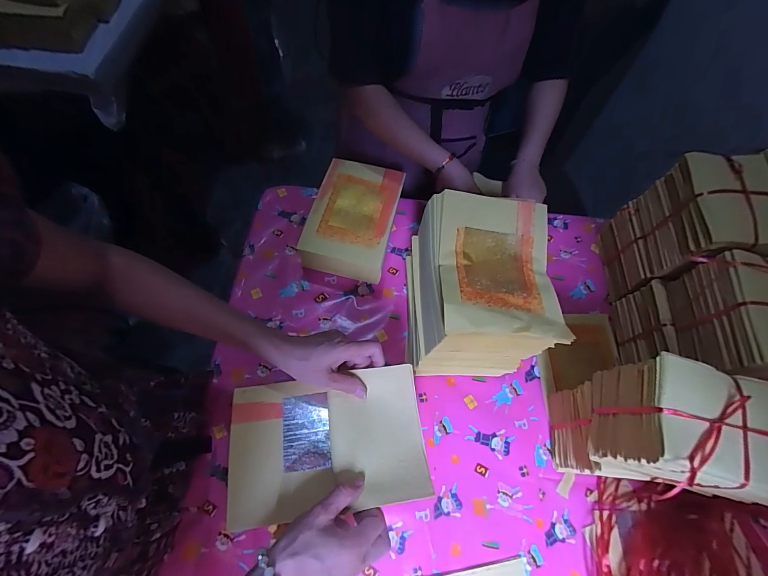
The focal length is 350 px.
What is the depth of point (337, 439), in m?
0.405
